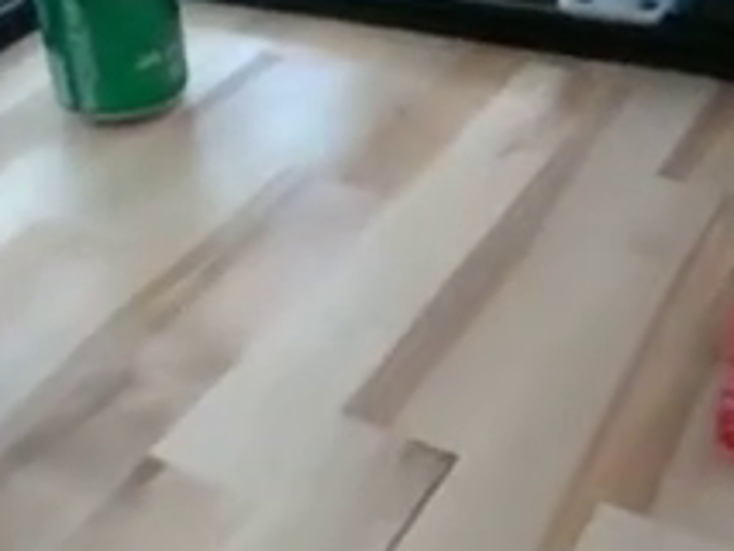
Question: Point [225, 56] — depth?
[A] 115 cm
[B] 59 cm
Answer: [B]

Question: Point [584, 301] — depth?
[A] 9 cm
[B] 40 cm
[C] 19 cm
[D] 4 cm
Answer: [B]

Question: Point [91, 32] — depth?
[A] 227 cm
[B] 107 cm
[C] 50 cm
Answer: [C]

Question: Point [463, 246] — depth?
[A] 44 cm
[B] 21 cm
[C] 91 cm
Answer: [A]

Question: Point [525, 397] — depth?
[A] 36 cm
[B] 55 cm
Answer: [A]

Question: Point [656, 101] — depth?
[A] 53 cm
[B] 102 cm
Answer: [A]

